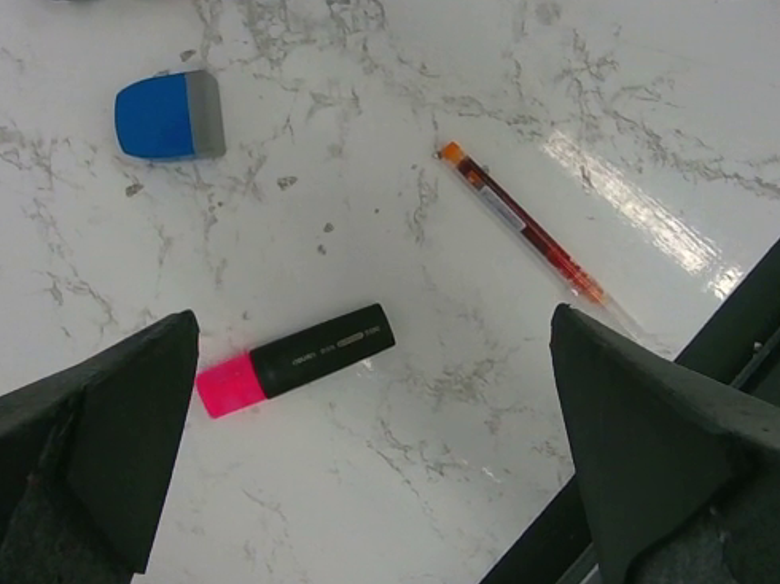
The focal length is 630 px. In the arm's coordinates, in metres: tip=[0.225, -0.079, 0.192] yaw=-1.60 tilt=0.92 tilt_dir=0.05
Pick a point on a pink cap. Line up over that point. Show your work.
Pink cap: pixel (230, 387)
Spot straight below the gripper: (412, 294)
Gap right in the image ≈ -0.094 m
Gap up in the image ≈ -0.047 m
Image right, in the arm's axes = (cos(yaw), sin(yaw)) = (cos(-1.60), sin(-1.60)) = (-0.029, -1.000)
Image up, in the arm's axes = (-sin(yaw), cos(yaw)) = (1.000, -0.029)
Move = gap right × image right + gap up × image up = -0.094 × (-0.029, -1.000) + (-0.047) × (1.000, -0.029) = (-0.044, 0.095) m
Target = tip + move = (0.225, -0.079) + (-0.044, 0.095) = (0.181, 0.016) m
Length of the move = √((-0.044)² + 0.095²) = 0.105 m
Already lined up (within 0.02 m)? 0.105 ≥ 0.02, so no
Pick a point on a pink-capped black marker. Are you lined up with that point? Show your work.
Pink-capped black marker: pixel (308, 355)
Spot straight below the gripper: (412, 294)
Gap right in the image ≈ -0.052 m
Gap up in the image ≈ -0.031 m
Image right, in the arm's axes = (cos(yaw), sin(yaw)) = (cos(-1.60), sin(-1.60)) = (-0.029, -1.000)
Image up, in the arm's axes = (-sin(yaw), cos(yaw)) = (1.000, -0.029)
Move = gap right × image right + gap up × image up = -0.052 × (-0.029, -1.000) + (-0.031) × (1.000, -0.029) = (-0.029, 0.053) m
Target = tip + move = (0.225, -0.079) + (-0.029, 0.053) = (0.196, -0.026) m
Length of the move = √((-0.029)² + 0.053²) = 0.060 m
Lined up (within 0.02 m)? 0.060 ≥ 0.02, so no
